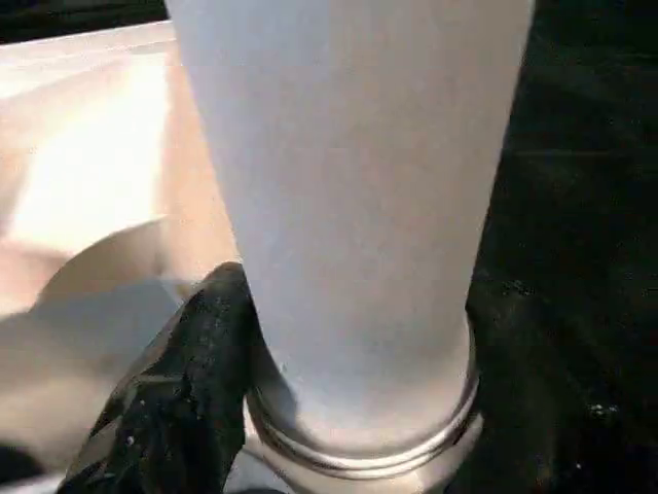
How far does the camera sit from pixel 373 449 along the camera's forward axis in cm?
8.1

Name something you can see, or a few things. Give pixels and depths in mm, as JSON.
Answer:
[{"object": "corner socket", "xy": [360, 453], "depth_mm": 82}]

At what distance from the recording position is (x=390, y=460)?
0.269ft
